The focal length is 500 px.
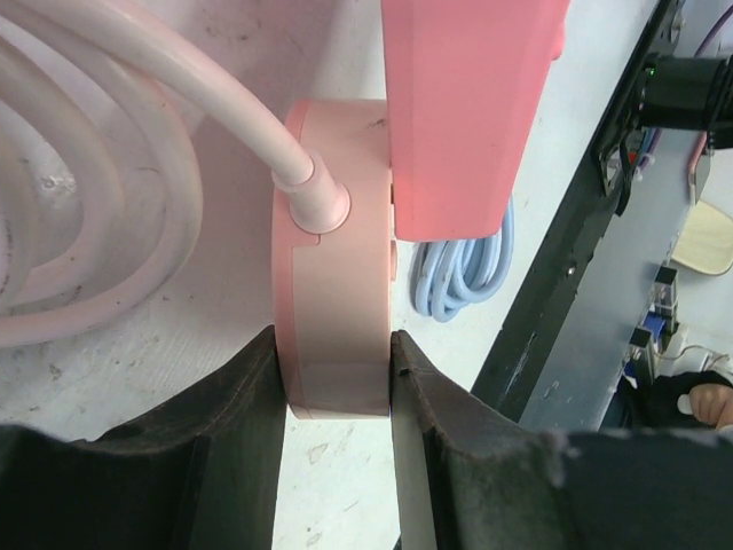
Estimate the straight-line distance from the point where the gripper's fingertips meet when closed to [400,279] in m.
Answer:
0.12

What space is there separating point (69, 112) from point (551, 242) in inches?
15.13

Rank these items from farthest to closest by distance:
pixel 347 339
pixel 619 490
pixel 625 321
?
pixel 625 321 → pixel 347 339 → pixel 619 490

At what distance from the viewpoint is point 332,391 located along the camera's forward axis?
0.13 metres

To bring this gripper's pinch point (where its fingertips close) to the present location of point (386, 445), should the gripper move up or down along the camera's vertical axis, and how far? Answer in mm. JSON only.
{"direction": "down", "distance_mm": 86}

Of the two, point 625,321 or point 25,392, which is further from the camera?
point 625,321

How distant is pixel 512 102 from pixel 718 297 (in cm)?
256.1

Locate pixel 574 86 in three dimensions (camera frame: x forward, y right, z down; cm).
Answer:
(36.7, 15.3, -13.8)

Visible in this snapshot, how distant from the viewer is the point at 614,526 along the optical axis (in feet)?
0.10

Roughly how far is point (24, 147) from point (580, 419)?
2.468 ft

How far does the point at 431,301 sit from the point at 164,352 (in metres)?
0.15

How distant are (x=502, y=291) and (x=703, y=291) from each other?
2.30 m

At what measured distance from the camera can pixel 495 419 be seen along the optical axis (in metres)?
0.08

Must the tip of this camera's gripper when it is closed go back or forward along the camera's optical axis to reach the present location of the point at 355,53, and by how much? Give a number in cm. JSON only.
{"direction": "forward", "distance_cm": 4.8}

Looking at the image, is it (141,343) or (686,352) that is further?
(686,352)

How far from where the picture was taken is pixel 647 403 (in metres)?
1.04

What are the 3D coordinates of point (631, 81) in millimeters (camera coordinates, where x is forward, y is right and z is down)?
(443, 235, -171)

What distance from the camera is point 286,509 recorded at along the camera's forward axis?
24.6 cm

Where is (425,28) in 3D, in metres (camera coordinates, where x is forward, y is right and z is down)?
(0.094, 0.011, -0.047)

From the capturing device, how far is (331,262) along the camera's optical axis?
118 mm

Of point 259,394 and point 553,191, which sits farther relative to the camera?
point 553,191

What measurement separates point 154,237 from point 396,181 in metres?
0.08

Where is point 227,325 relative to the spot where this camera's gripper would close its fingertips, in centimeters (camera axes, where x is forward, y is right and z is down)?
(3.8, -4.4, 0.1)

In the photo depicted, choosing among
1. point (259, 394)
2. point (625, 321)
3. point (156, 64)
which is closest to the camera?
point (156, 64)

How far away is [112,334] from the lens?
0.502 ft

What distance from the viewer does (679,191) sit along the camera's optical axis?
0.79 m

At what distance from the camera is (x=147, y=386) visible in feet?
0.55
